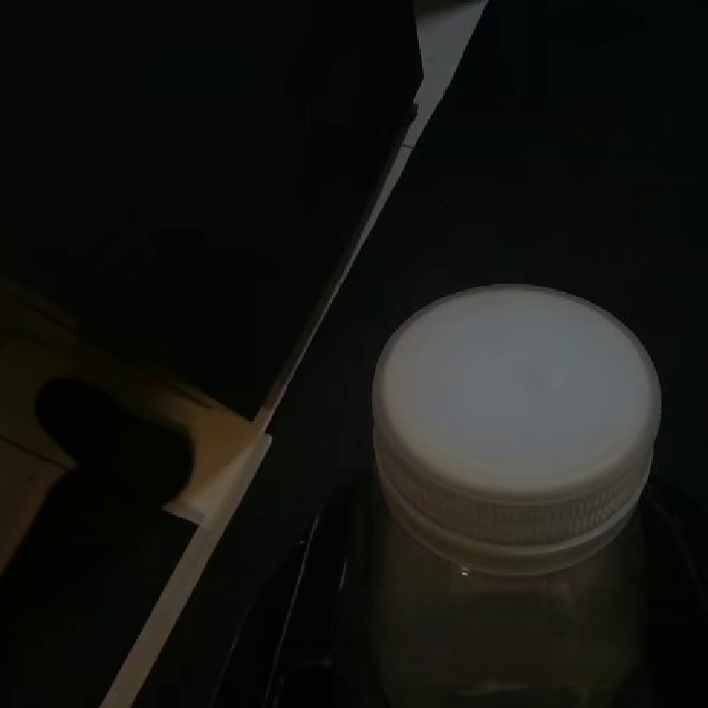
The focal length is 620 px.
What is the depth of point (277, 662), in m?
0.064
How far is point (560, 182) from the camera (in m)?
0.452
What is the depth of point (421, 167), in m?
0.465
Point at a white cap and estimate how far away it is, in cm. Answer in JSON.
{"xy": [516, 401], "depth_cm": 7.1}
